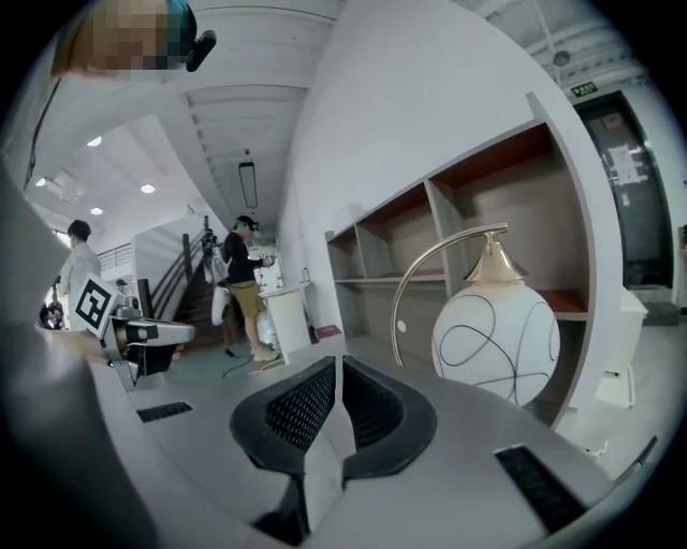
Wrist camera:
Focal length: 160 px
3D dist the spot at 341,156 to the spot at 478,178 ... 74 cm
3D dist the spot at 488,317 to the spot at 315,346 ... 89 cm
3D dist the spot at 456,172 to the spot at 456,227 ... 13 cm
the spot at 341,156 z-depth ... 80 cm
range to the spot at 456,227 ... 33 cm
